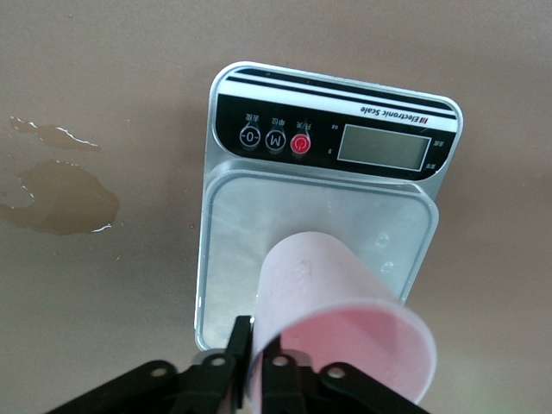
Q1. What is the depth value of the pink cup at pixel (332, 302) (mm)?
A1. 139 mm or so.

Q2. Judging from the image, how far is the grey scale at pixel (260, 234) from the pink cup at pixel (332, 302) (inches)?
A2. Looks like 2.9 in.

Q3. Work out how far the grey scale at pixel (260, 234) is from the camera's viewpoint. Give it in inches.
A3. It's 7.9 in away.

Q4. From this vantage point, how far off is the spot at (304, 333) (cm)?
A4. Close to 19.1 cm.

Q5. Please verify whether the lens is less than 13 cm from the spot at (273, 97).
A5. no

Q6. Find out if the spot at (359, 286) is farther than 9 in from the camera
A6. no

